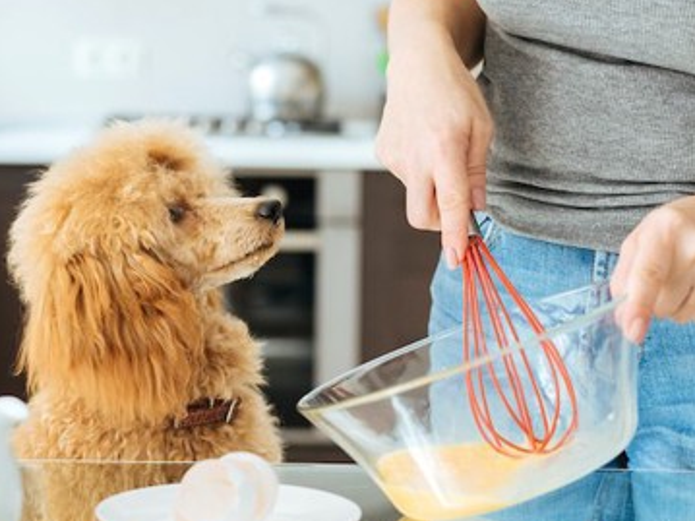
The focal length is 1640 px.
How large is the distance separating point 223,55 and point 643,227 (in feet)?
9.60

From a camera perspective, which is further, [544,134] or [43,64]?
[43,64]

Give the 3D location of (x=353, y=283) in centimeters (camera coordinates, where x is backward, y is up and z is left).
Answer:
(-326, -5, -1)

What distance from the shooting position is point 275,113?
11.7 ft

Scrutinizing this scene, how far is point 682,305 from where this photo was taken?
38.8 inches

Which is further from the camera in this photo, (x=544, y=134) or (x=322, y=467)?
(x=544, y=134)

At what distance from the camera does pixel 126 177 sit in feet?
5.49

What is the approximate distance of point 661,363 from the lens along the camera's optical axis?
1293 mm

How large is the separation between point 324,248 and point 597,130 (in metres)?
1.92

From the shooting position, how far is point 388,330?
3273 millimetres

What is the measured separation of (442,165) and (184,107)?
2734mm

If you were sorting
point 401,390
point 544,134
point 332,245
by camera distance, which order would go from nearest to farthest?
point 401,390 < point 544,134 < point 332,245

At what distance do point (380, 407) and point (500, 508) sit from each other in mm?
136

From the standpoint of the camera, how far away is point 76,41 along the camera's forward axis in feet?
12.4

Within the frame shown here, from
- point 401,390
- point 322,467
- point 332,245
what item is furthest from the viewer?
point 332,245

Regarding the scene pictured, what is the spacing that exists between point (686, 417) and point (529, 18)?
1.11ft

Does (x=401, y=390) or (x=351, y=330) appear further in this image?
(x=351, y=330)

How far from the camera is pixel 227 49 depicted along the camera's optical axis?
3.80 meters

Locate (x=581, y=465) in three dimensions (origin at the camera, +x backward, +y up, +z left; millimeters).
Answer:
(-999, -125, -143)

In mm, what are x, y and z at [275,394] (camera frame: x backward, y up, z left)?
(-3330, -272, 146)

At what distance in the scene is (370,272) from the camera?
3251mm

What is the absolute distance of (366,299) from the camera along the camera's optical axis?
326 centimetres

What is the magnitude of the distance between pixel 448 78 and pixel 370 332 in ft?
6.87
